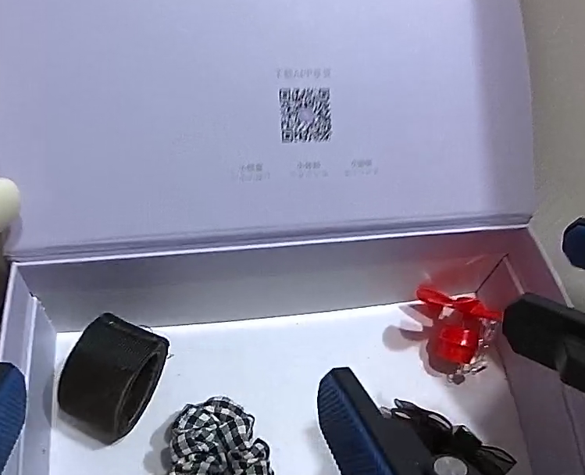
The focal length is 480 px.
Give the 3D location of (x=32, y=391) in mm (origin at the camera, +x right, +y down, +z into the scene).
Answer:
(-92, 57, 149)

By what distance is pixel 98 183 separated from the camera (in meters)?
0.153

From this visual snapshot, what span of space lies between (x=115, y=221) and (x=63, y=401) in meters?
0.071

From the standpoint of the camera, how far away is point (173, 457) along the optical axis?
0.496ft

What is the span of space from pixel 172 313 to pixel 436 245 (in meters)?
0.116

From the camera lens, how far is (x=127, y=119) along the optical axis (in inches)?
5.99

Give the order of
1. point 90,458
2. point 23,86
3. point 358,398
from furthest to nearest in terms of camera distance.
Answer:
point 90,458, point 23,86, point 358,398

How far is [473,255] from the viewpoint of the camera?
0.212 meters

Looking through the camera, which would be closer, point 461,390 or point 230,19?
point 230,19

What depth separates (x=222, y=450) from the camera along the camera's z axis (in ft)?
0.508

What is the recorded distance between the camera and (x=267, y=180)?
0.554 ft

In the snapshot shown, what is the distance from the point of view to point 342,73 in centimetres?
16.9

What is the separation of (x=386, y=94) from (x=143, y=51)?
9.0 cm

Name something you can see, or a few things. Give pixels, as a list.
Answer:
- open lavender box (37, 418)
- black ring (114, 376)

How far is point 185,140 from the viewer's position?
0.159 metres

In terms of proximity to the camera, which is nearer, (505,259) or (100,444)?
(100,444)

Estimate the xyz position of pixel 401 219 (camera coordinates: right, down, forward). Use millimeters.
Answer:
(43, -7, 186)

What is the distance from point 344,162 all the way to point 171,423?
12.2 centimetres
